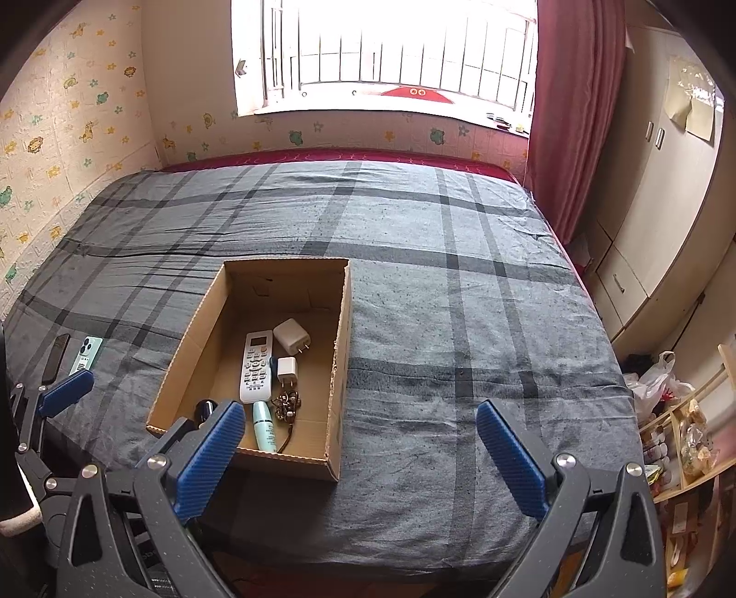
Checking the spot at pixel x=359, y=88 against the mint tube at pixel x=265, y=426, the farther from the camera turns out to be the spot at pixel x=359, y=88.
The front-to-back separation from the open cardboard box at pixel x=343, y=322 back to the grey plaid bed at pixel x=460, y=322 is 13.1 cm.
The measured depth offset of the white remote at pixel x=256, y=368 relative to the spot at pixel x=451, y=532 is 13.5 cm.
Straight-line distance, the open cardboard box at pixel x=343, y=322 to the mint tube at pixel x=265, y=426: 17.0 cm.
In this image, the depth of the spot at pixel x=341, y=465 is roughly 32.5 cm.
